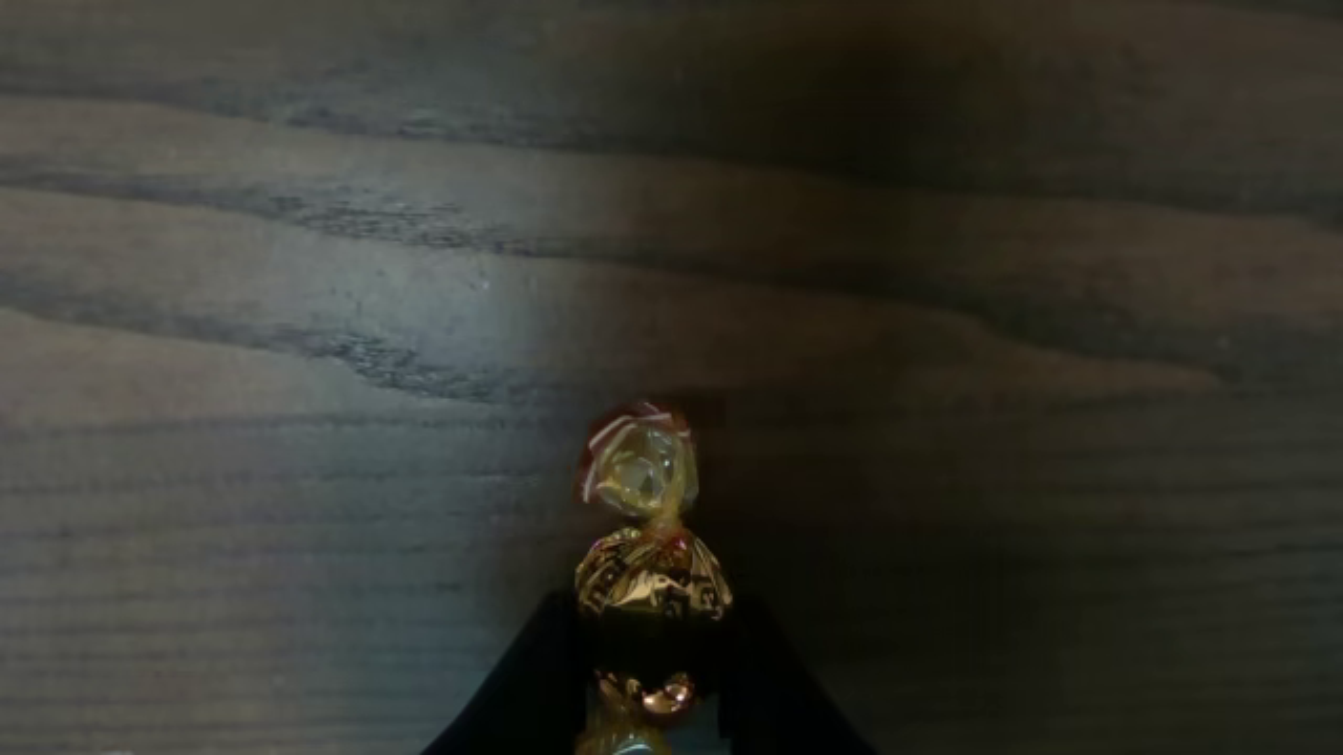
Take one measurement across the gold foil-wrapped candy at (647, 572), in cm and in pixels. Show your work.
Physical span ≈ 4.0 cm
Edges: (609, 416), (683, 716)
Apparent span = √((683 - 609)² + (716 - 416)²) = 309 px
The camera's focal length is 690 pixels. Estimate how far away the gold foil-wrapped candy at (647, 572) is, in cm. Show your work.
Distance from the camera = focal length · physical span / apparent span = 690 · 4.0 / 309 = 8.9 cm
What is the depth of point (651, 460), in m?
0.088
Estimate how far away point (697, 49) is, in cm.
8.7
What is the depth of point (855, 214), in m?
0.090
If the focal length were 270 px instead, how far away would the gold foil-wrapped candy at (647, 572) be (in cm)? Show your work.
Distance from the camera = focal length · physical span / apparent span = 270 · 4.0 / 309 = 3.5 cm
